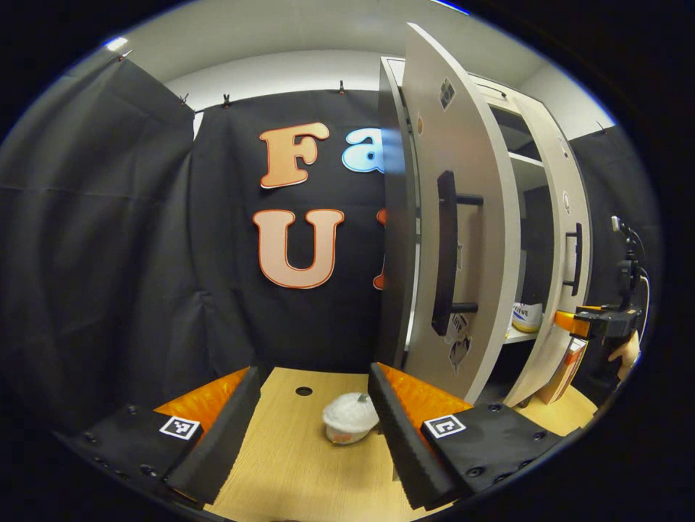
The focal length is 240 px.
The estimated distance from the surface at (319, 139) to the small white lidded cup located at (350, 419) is 98.2 centimetres.
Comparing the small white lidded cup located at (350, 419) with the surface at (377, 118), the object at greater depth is the surface at (377, 118).
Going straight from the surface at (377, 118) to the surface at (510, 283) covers 93.7 centimetres.
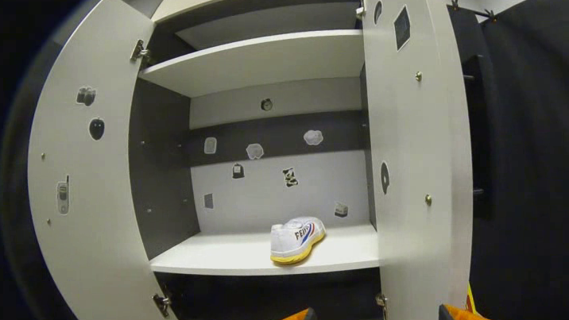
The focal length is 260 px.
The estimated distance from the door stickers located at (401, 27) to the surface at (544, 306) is 118.1 centimetres.
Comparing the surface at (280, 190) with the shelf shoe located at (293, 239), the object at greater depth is the surface at (280, 190).
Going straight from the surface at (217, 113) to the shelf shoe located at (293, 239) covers 51.5 centimetres.
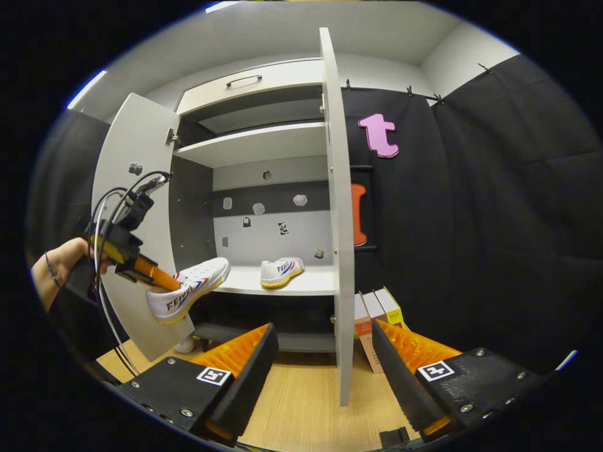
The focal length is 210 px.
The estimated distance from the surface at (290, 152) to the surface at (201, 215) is 44.0 centimetres.
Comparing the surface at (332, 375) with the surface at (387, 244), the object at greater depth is the surface at (387, 244).
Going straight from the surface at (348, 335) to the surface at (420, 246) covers 81.7 centimetres.
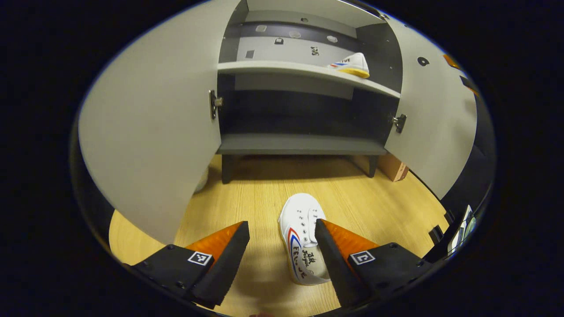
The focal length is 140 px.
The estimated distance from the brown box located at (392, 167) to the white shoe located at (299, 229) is 42.7 centimetres.
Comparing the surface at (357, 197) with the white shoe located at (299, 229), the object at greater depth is the surface at (357, 197).
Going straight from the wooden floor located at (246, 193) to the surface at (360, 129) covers 43.4 centimetres.
